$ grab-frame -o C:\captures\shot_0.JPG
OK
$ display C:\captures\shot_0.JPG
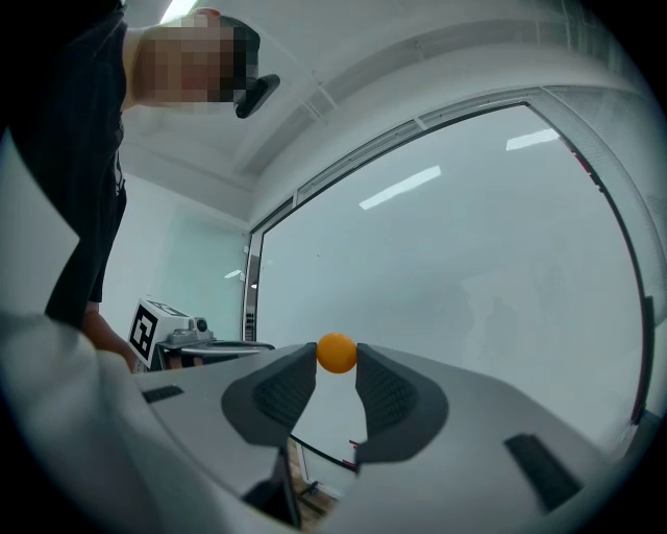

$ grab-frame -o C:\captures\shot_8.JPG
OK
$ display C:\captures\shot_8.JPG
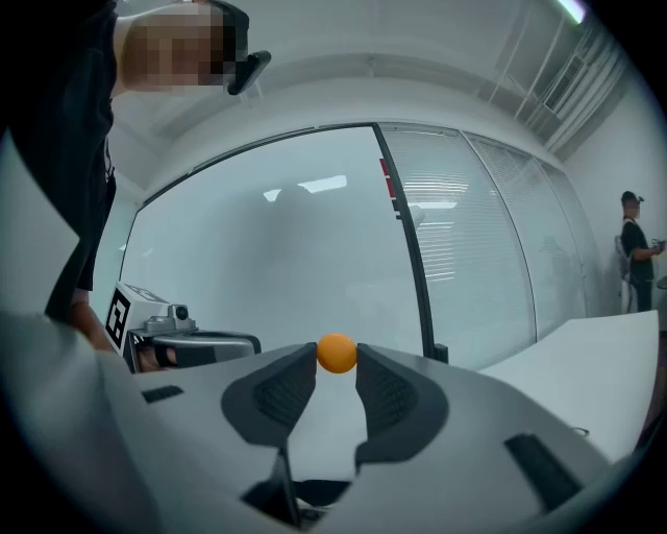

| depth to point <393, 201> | 293 millimeters. |
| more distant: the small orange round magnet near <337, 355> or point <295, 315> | Point <295, 315>. |
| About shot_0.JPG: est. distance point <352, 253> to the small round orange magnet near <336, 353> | 334 millimeters. |
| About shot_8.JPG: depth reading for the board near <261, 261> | 302 millimeters. |
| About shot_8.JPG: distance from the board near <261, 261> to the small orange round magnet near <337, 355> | 261 millimeters. |
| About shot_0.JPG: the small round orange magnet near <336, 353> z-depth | 103 millimeters. |
